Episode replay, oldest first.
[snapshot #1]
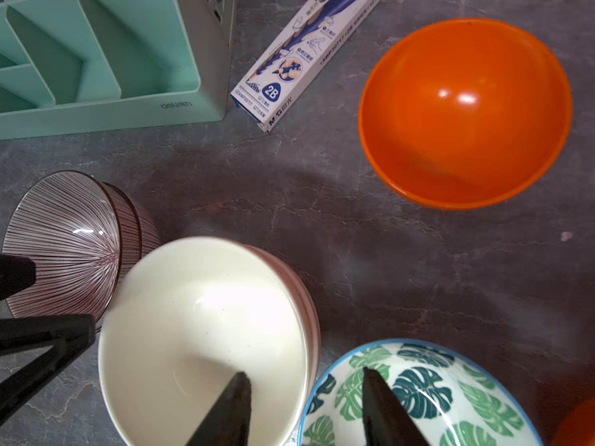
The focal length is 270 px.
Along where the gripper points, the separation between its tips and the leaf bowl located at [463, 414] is 4.0 cm.
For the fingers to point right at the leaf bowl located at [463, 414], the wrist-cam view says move down.
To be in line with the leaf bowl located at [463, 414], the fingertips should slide 9.9 cm right.
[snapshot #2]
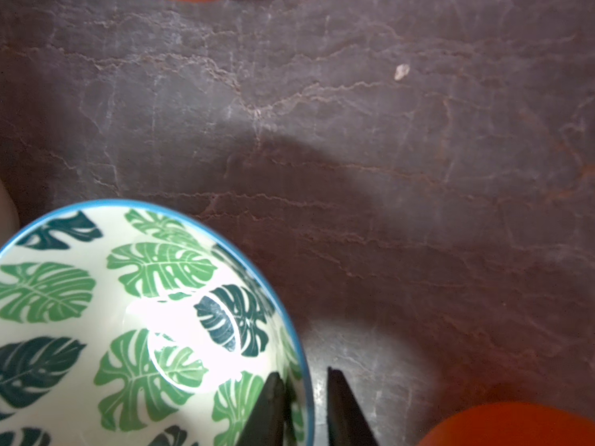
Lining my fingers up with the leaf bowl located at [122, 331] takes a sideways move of 8.6 cm left.
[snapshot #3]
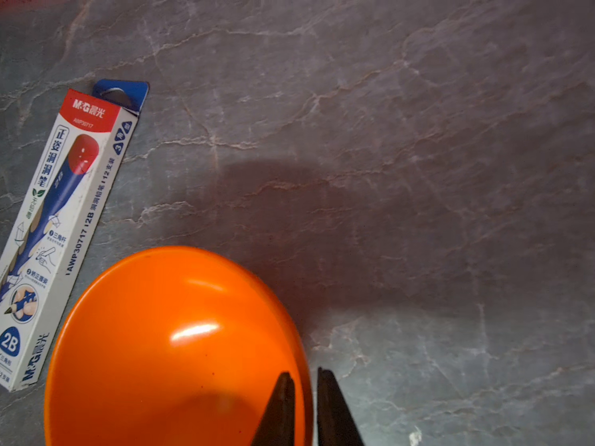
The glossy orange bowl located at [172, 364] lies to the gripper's left.
